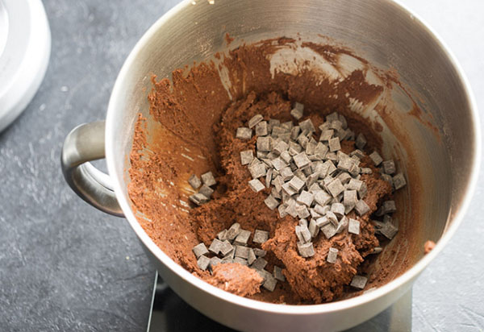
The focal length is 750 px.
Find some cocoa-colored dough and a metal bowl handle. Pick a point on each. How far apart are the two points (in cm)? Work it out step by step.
Cocoa-colored dough: pixel (232, 201), depth ≈ 51.2 cm
Metal bowl handle: pixel (85, 171), depth ≈ 46.0 cm
Gap across the image ≈ 9.3 cm
Depth gap = 51.2 − 46.0 = 5.2 cm
Total distance = √(gap across the image² + depth gap²) = √(9.3² + 5.2²) = 10.7 cm
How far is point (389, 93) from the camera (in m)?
0.52
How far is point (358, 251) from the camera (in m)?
0.49
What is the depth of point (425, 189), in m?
0.48
